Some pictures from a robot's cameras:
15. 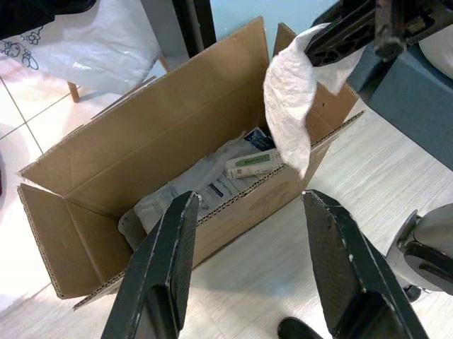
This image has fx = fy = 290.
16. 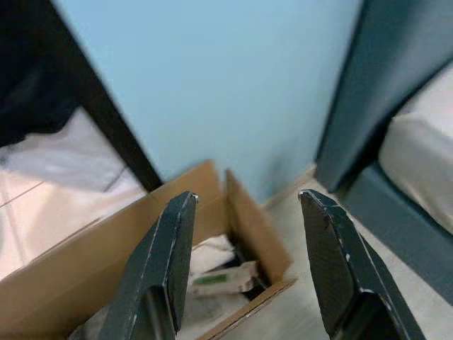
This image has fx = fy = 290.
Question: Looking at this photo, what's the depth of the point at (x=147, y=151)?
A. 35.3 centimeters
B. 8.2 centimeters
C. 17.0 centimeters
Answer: A

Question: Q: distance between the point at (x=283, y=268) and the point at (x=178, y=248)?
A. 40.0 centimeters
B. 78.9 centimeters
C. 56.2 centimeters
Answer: A

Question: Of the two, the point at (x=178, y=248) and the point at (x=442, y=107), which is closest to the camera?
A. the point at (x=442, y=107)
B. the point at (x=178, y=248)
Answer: B

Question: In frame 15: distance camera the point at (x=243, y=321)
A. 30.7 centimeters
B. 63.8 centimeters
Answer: B

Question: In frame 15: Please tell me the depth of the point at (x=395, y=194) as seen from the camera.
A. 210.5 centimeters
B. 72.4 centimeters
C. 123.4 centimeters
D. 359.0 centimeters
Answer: B

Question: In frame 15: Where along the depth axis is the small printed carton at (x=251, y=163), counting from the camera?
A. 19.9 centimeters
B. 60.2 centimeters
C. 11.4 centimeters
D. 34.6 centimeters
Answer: B

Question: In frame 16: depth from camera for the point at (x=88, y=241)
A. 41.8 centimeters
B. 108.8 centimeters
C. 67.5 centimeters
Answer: A

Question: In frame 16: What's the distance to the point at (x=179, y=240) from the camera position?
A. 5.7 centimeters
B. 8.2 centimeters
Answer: B

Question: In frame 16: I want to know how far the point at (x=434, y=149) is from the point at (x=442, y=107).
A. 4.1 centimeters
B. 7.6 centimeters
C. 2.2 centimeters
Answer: B

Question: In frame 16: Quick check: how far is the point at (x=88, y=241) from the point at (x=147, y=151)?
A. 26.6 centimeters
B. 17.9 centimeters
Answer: B

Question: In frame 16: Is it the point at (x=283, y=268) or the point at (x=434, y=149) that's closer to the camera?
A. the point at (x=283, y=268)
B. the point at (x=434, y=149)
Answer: A

